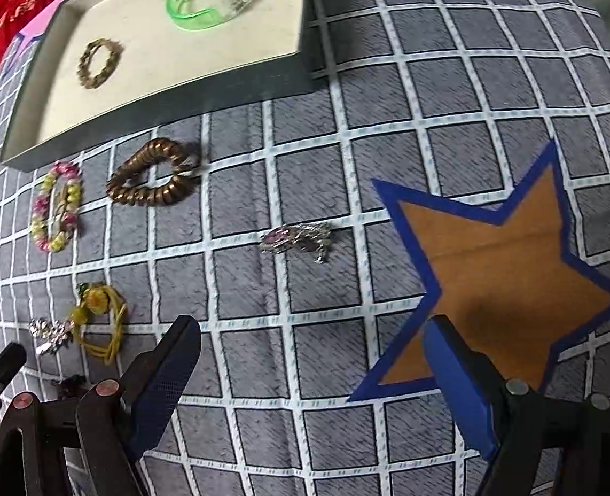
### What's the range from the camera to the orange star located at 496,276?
about 5.4 inches

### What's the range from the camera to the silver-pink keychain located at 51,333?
about 7.8 inches

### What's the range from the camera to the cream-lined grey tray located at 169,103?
about 6.4 inches

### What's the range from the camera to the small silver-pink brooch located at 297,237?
about 6.3 inches

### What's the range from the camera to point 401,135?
about 6.0 inches

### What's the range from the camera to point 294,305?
about 6.2 inches

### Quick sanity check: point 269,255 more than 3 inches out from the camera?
yes

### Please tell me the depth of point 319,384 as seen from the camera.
about 5.9 inches

